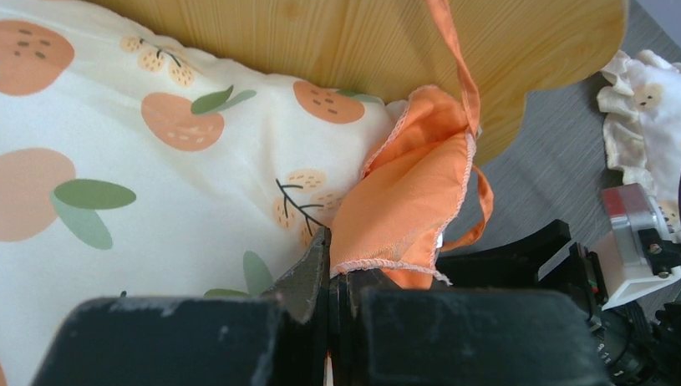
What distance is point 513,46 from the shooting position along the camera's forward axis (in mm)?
151

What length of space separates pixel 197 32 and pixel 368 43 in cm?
10.2

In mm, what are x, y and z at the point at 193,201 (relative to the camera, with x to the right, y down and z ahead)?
(-67, 4, 165)

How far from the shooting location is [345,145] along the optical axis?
0.18m

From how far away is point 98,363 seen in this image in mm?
30

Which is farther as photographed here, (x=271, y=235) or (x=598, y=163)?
(x=598, y=163)

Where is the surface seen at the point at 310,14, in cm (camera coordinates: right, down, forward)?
(-1.5, -8.7, 17.5)

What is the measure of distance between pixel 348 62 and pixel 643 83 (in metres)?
0.43

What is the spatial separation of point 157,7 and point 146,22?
17 mm

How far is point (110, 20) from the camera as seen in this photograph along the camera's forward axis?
190 mm

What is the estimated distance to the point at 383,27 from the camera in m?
0.17

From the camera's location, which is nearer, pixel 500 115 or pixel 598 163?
pixel 500 115

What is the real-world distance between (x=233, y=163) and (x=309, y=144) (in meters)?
0.04

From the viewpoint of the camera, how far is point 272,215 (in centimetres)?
16.6

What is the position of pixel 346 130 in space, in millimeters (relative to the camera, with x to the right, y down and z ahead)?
(3, -32, 186)

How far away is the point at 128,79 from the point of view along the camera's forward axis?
177 mm

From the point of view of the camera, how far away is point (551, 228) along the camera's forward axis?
11.37 inches

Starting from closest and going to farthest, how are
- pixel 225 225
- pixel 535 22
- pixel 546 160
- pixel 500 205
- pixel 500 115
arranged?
1. pixel 535 22
2. pixel 225 225
3. pixel 500 115
4. pixel 500 205
5. pixel 546 160

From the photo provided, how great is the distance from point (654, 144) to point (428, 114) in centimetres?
40.1

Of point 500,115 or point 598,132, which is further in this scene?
point 598,132

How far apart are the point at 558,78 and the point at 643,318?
215mm

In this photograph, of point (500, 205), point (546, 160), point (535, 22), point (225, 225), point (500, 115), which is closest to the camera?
point (535, 22)

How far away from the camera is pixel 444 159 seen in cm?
13.1
